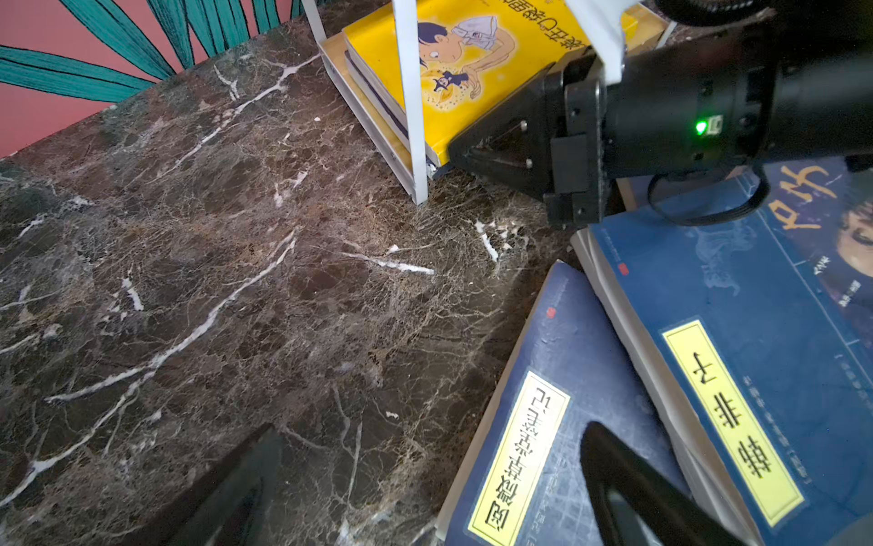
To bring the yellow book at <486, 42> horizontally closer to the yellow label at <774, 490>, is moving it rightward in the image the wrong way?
no
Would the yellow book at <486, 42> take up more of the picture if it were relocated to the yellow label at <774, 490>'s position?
yes
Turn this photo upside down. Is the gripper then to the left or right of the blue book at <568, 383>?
right
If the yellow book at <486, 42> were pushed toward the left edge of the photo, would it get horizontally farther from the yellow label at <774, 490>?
yes
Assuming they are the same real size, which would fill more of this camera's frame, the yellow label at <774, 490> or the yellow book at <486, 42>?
the yellow label
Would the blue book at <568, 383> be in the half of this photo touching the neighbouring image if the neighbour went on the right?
yes
